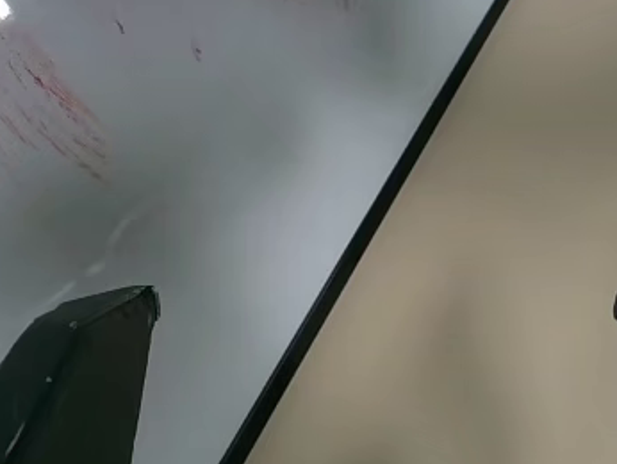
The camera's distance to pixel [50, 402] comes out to 6.7 centimetres.
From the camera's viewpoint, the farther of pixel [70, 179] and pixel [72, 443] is pixel [70, 179].
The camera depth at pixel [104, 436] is 7.9 centimetres.
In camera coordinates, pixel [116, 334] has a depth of 8.6 centimetres.
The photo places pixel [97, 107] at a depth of 15.0 centimetres.
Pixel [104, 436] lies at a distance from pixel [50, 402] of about 1.4 centimetres.
